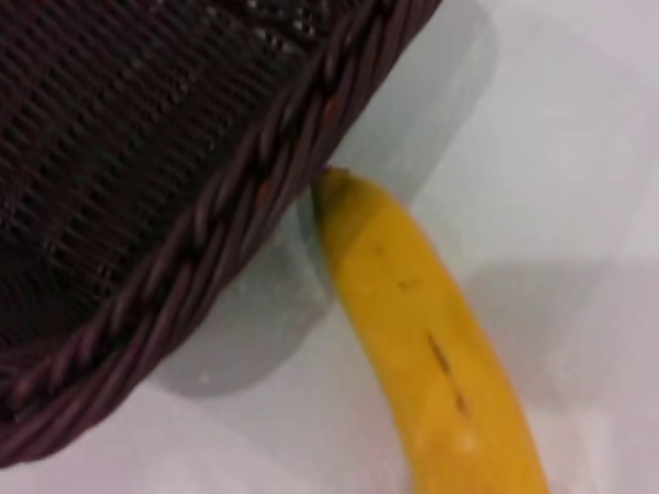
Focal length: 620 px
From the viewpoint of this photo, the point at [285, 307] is 222mm away.
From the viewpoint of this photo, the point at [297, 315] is 221mm away.
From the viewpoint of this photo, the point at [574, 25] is 249mm away.
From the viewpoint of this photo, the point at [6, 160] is 220mm away.
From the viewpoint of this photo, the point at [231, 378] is 214mm away.
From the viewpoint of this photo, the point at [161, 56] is 233mm away.
